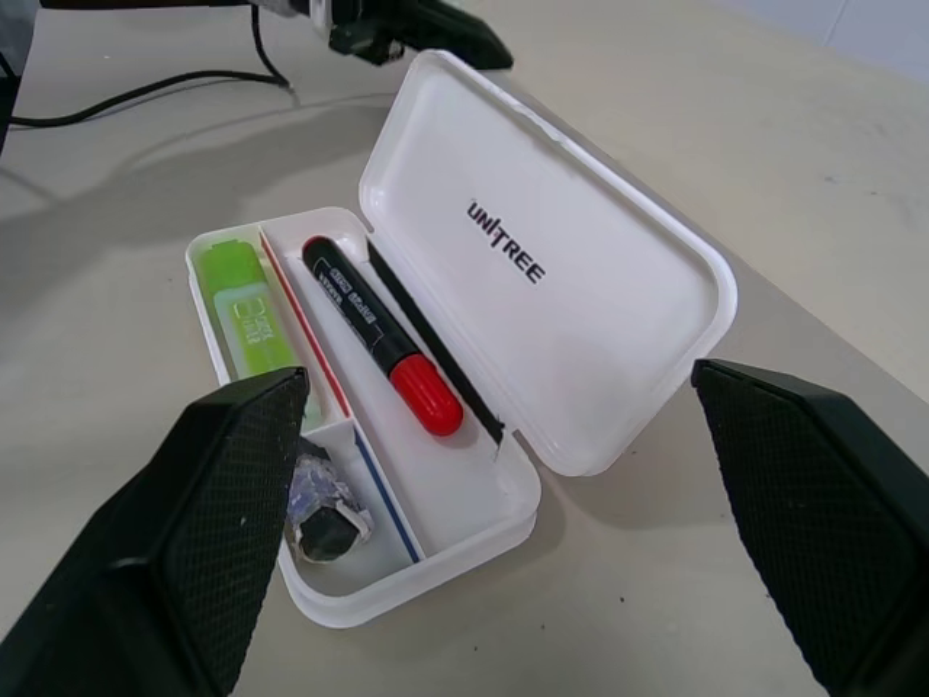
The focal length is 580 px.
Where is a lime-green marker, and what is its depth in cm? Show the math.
Location: (234, 282)
Opposite edges: (219, 319), (271, 299)
Span in the image = √((271 − 219)² + (319 − 299)²) = 56 px
Actual span ≈ 2.3 cm
Depth = focal length × actual span / span in the image = 580 × 2.3 / 56 = 23.8 cm
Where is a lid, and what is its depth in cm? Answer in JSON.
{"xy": [572, 296], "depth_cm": 19.6}
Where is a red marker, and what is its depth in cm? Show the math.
Location: (408, 369)
Opposite edges: (366, 347), (398, 324)
Span in the image = √((398 − 366)² + (347 − 324)²) = 39 px
Actual span ≈ 1.6 cm
Depth = focal length × actual span / span in the image = 580 × 1.6 / 39 = 23.8 cm
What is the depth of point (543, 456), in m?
0.19
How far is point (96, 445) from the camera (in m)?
0.21
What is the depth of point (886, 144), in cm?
44.4
